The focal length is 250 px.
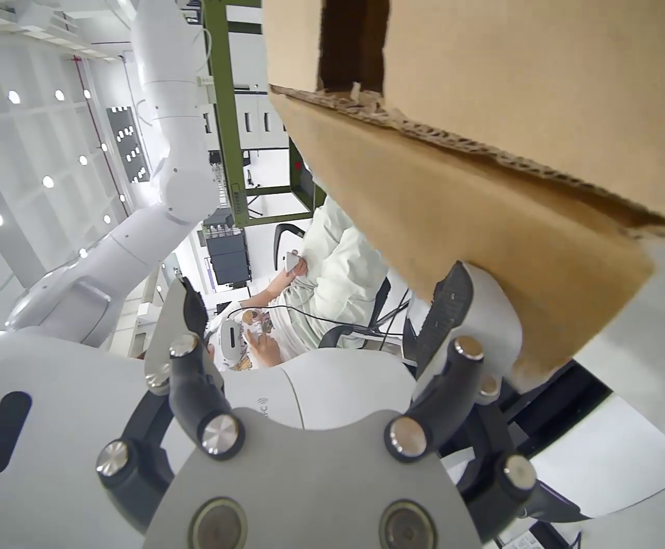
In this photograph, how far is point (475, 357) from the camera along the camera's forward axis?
70 mm

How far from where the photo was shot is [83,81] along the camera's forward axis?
16.595ft

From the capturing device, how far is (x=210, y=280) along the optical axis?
638.5 centimetres

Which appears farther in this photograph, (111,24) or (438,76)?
(111,24)

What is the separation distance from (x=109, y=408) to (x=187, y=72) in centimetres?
44.4

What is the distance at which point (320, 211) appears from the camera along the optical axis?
77.3 centimetres

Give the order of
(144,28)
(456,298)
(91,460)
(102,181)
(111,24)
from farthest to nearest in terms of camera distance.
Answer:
(102,181)
(111,24)
(144,28)
(91,460)
(456,298)

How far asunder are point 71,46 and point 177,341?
822.1 centimetres

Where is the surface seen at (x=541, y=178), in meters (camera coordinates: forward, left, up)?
(0.061, -0.058, 0.023)

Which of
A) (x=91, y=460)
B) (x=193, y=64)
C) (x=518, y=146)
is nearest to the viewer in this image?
(x=518, y=146)

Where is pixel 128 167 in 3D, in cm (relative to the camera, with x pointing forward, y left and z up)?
(598.2, 491.0, 247.4)

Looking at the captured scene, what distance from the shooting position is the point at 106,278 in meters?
0.386

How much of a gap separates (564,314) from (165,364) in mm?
124

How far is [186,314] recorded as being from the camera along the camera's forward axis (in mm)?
97

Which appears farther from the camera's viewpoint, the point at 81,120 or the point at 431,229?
the point at 81,120

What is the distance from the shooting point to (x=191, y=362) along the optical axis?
2.97 inches

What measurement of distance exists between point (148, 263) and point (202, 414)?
45.3cm

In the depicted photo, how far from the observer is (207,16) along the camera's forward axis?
0.583 meters

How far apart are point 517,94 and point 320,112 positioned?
0.409 feet

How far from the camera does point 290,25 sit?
0.164m

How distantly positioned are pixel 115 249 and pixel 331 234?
1.688 feet

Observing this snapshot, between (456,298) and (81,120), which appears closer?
(456,298)

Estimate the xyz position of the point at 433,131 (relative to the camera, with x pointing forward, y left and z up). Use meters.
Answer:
(0.088, -0.040, 0.049)
